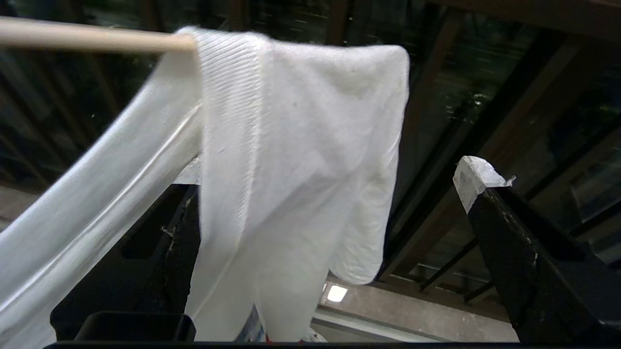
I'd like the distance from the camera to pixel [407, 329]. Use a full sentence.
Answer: The depth of pixel [407, 329] is 86 cm.
